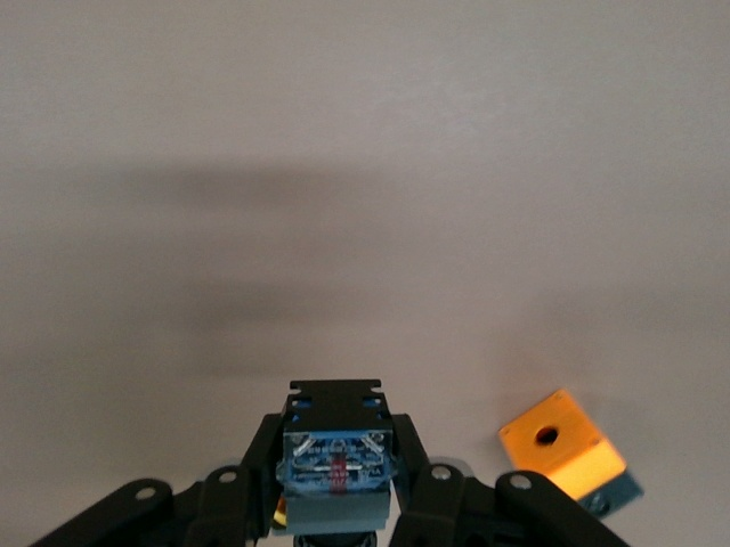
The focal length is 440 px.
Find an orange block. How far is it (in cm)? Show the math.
Location: (561, 449)
Opposite edges: (532, 408), (589, 492)
Span in pixels = √((589 - 532)² + (492 - 408)²) = 102 px
Actual span ≈ 7.9 cm
Depth = focal length · actual span / span in pixels = 440 · 7.9 / 102 = 34.1 cm
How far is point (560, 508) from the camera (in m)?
0.099
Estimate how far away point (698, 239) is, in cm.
36.1
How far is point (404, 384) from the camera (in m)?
0.394
